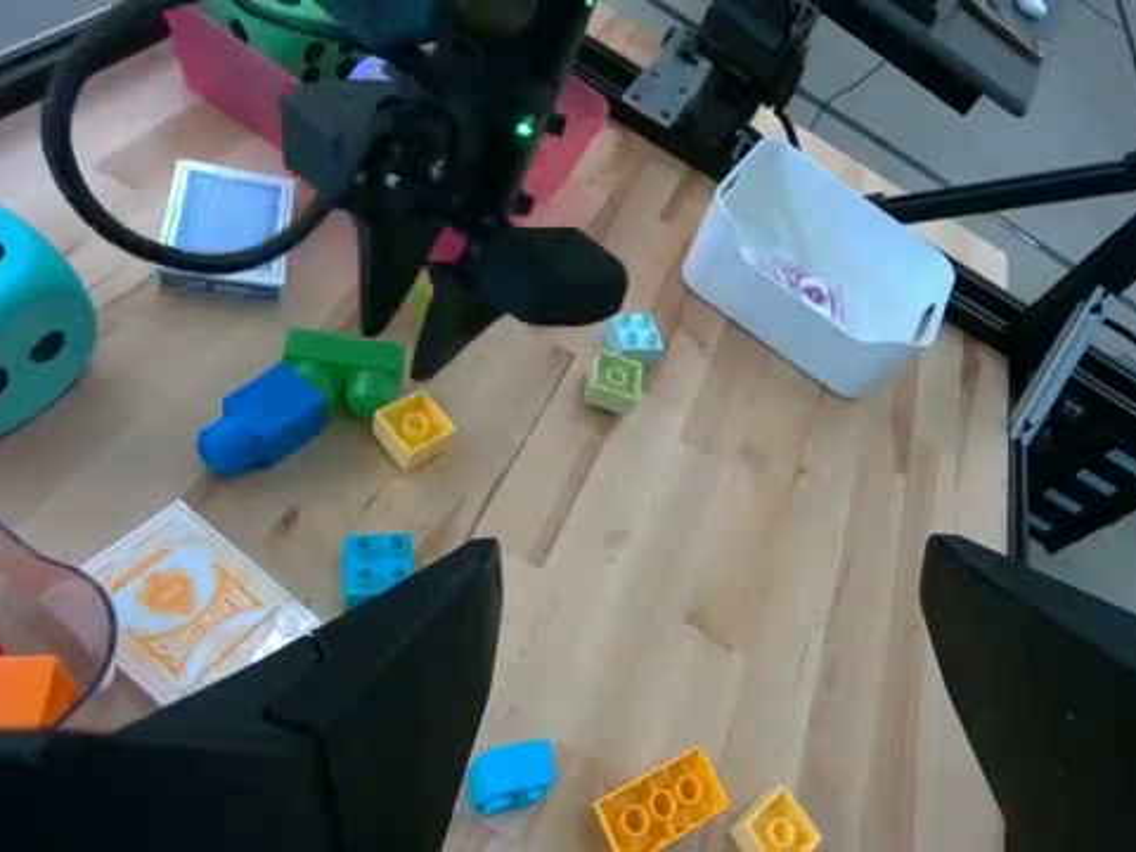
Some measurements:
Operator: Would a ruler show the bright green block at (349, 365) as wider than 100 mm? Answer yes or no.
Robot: no
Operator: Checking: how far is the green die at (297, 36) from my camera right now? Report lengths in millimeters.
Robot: 478 mm
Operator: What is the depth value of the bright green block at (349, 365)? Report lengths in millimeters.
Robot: 416 mm
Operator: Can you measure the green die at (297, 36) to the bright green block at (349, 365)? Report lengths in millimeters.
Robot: 229 mm
